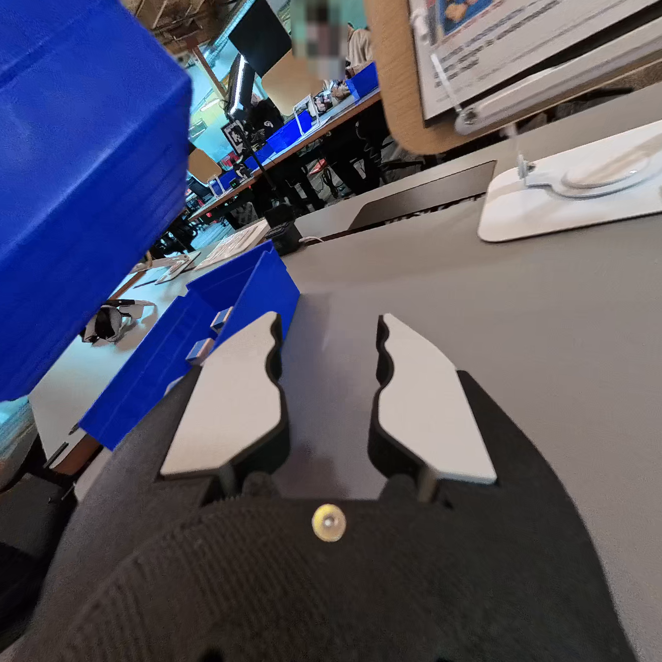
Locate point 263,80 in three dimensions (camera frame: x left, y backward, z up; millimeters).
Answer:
(397, -1637, 1474)

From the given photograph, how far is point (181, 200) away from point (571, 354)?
40.0cm

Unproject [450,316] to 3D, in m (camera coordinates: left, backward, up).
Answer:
(-0.123, -0.285, 0.015)

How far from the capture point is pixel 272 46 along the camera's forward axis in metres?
1.490

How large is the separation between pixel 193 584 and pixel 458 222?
0.439 meters

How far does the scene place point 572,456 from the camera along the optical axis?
0.168m

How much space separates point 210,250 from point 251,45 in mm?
1317

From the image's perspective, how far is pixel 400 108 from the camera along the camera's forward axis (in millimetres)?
266

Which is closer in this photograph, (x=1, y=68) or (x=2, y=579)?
(x=1, y=68)

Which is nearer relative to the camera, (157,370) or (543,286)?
(543,286)

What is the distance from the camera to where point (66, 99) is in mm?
153

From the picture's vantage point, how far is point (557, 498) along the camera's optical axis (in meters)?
0.059

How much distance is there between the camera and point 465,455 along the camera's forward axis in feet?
0.219

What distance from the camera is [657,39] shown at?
0.544ft

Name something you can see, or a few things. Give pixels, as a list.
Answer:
- cubes (221,319)

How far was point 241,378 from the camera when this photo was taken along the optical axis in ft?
0.289

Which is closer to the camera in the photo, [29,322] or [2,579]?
[29,322]

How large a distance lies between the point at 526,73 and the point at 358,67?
7.296 feet
